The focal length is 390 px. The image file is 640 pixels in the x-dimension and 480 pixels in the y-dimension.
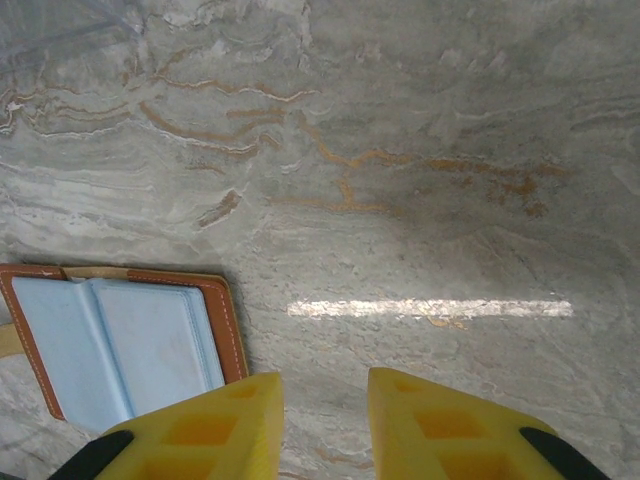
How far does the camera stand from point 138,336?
0.18 m

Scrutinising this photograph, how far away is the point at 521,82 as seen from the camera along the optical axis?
0.10 metres

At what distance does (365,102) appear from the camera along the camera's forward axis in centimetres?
11.4

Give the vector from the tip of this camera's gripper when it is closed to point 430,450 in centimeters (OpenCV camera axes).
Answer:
(1.5, -0.4, -3.5)

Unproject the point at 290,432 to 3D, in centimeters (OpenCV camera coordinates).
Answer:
(-1.4, 8.6, 17.4)

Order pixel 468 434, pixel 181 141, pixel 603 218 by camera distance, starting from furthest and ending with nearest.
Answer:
1. pixel 181 141
2. pixel 603 218
3. pixel 468 434

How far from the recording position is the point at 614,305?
0.11 meters

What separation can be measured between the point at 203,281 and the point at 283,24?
9.7 centimetres

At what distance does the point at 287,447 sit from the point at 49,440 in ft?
0.70

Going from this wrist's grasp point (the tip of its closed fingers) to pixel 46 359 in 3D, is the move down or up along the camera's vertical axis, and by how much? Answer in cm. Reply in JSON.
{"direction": "down", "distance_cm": 3.2}

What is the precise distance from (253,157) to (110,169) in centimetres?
7.3

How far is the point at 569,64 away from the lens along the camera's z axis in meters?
0.09

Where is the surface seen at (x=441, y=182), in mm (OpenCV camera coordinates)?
(35, -17, 113)

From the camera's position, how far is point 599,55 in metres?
0.09

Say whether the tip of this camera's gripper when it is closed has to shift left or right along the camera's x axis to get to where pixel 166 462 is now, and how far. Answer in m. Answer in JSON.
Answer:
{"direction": "left", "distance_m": 0.024}

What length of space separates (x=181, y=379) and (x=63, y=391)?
10.2 cm

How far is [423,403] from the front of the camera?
72mm

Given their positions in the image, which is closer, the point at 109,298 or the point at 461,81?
the point at 461,81

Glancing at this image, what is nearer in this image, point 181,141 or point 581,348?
point 581,348

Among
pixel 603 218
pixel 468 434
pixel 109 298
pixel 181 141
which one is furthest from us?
pixel 109 298

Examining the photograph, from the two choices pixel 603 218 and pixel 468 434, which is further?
pixel 603 218

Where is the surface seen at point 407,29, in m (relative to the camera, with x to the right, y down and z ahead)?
(0.023, -0.057, 0.104)

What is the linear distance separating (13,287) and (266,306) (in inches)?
6.03

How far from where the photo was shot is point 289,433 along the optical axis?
0.574 ft

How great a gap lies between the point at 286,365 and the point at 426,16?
5.23 inches

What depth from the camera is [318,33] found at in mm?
113

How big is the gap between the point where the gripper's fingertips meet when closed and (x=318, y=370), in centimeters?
6.5
